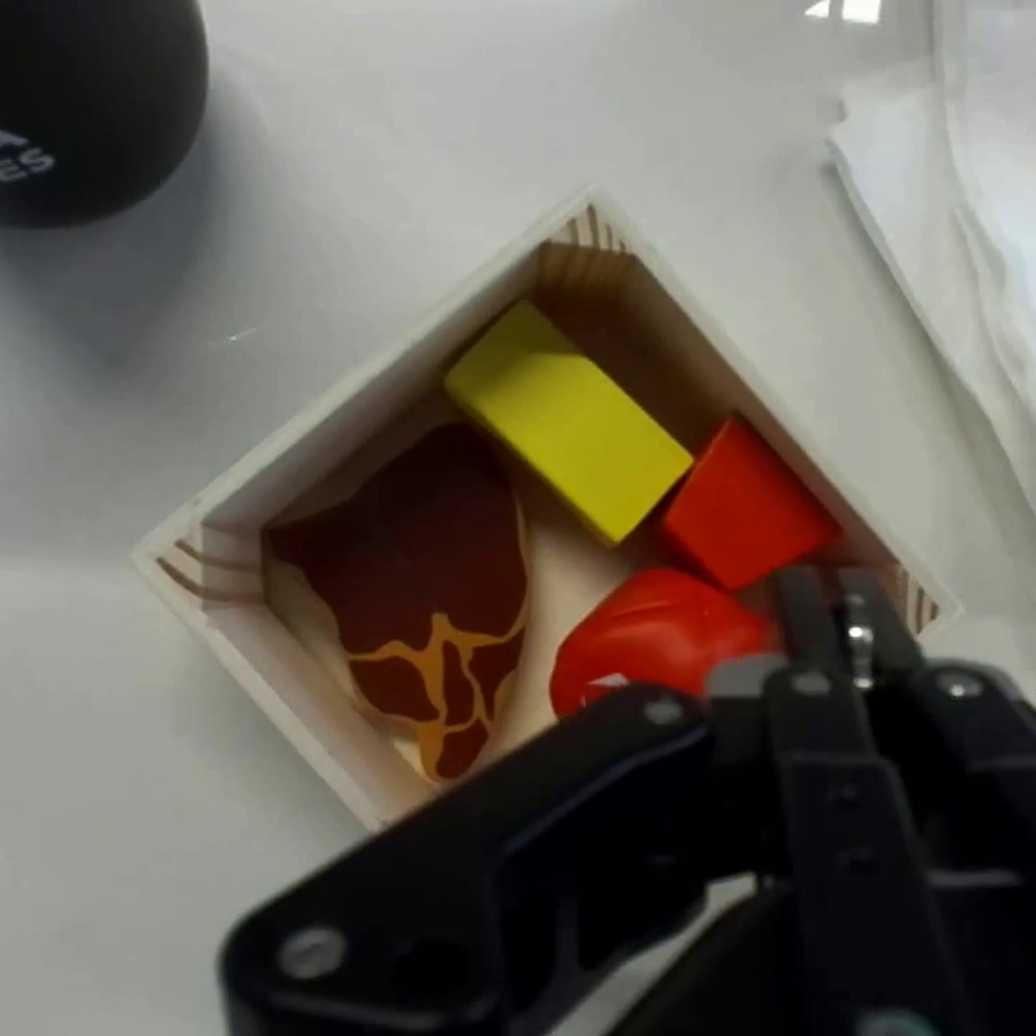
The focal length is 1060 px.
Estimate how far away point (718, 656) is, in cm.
24.4
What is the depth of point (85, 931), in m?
0.277
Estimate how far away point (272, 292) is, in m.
0.288
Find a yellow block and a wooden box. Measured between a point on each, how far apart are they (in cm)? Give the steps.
Yellow block: at (534, 390), depth: about 26.3 cm
Wooden box: at (579, 264), depth: about 24.7 cm
Gap in the image plane: about 3.0 cm
Depth gap = 26.3 - 24.7 = 1.6 cm
Distance = sqrt(gap in the image plane^2 + depth gap^2) = sqrt(3.0^2 + 1.6^2) = 3.4 cm
